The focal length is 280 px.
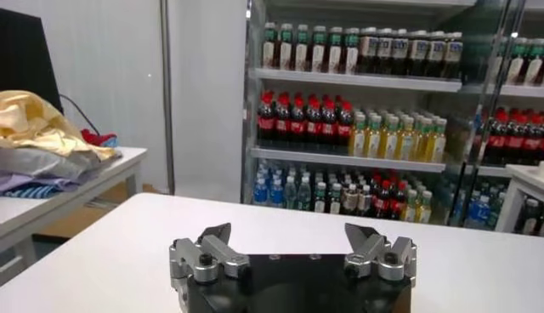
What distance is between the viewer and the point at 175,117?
6.137ft

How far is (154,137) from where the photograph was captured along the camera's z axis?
6.290 feet

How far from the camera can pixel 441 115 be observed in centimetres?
133.0

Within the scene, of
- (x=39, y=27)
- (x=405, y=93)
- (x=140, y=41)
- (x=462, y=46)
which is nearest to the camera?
(x=39, y=27)

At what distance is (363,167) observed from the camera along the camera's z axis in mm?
1479

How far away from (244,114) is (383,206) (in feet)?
2.536

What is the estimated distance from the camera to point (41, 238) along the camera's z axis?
1625 millimetres

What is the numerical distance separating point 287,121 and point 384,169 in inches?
22.50

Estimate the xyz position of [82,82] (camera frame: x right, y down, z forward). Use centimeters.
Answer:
(-126.9, -52.0, 185.3)

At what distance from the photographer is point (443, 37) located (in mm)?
1166

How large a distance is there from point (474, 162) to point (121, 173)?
1.338 meters

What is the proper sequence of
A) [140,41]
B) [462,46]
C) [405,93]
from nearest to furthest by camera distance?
[462,46]
[405,93]
[140,41]

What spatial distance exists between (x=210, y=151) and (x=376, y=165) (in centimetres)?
110.6

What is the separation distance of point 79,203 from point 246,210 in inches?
17.02

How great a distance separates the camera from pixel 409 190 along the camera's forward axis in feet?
4.389

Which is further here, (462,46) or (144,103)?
(144,103)

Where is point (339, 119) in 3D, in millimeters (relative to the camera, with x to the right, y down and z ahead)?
(303, -186, 1261)

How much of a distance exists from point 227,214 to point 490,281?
461 mm

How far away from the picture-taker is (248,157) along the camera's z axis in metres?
1.272

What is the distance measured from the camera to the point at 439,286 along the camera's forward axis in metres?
0.416

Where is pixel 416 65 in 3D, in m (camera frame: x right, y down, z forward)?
(0.621, -0.409, 1.202)

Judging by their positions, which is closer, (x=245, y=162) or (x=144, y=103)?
(x=245, y=162)
